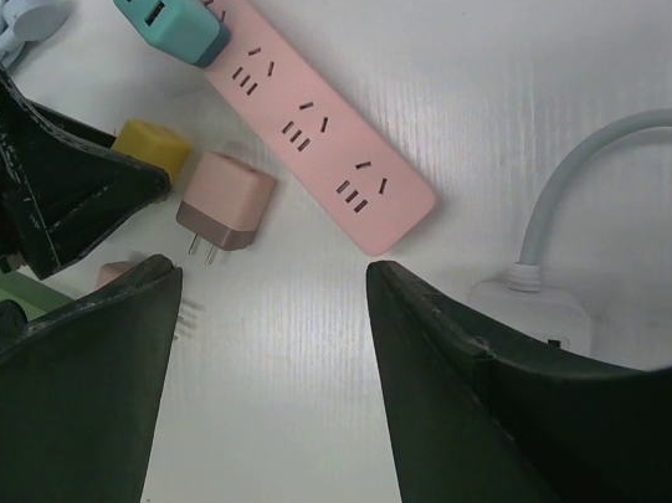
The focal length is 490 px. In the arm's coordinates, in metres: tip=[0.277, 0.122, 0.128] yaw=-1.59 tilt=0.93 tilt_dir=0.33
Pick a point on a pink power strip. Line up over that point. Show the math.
Pink power strip: pixel (353, 173)
Spot straight below the gripper: (355, 244)
Error right in the picture: about -0.002 m
Error up in the picture: about 0.034 m
Picture right, in the arm's axes = (cos(yaw), sin(yaw)) = (cos(-1.59), sin(-1.59)) = (-0.019, -1.000)
Picture up, in the arm's axes = (-sin(yaw), cos(yaw)) = (1.000, -0.019)
Move = error right * picture right + error up * picture up = -0.002 * (-0.019, -1.000) + 0.034 * (1.000, -0.019) = (0.034, 0.001) m
Target = tip + move = (0.277, 0.122) + (0.034, 0.001) = (0.311, 0.123) m
Distance to move = sqrt(0.034^2 + 0.001^2) = 0.034 m
Lined up already (within 0.02 m)? 0.034 >= 0.02, so no
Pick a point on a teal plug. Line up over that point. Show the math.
Teal plug: pixel (163, 9)
Spot straight below the gripper: (355, 244)
Error right in the picture: about -0.078 m
Error up in the picture: about 0.109 m
Picture right, in the arm's axes = (cos(yaw), sin(yaw)) = (cos(-1.59), sin(-1.59)) = (-0.019, -1.000)
Picture up, in the arm's axes = (-sin(yaw), cos(yaw)) = (1.000, -0.019)
Move = error right * picture right + error up * picture up = -0.078 * (-0.019, -1.000) + 0.109 * (1.000, -0.019) = (0.110, 0.076) m
Target = tip + move = (0.277, 0.122) + (0.110, 0.076) = (0.387, 0.198) m
Distance to move = sqrt(0.110^2 + 0.076^2) = 0.134 m
Lined up already (within 0.02 m)? 0.134 >= 0.02, so no
